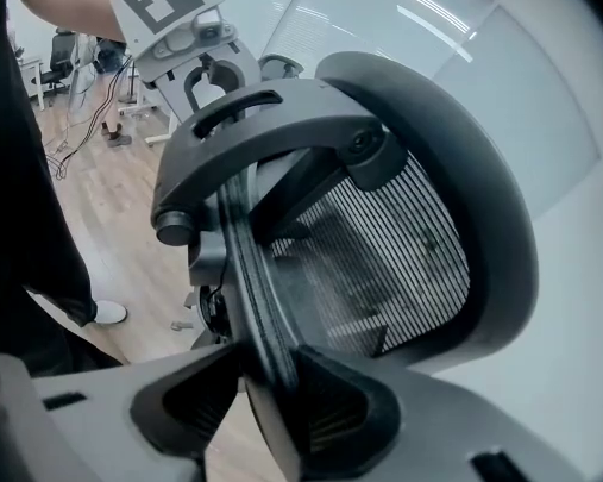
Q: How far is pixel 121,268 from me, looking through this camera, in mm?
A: 763 millimetres
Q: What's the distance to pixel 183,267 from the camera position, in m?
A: 1.009 metres
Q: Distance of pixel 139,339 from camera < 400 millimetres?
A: no
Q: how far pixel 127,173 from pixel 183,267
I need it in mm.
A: 1080 millimetres
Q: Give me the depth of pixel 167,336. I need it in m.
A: 0.737 metres
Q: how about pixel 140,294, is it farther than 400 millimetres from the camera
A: yes
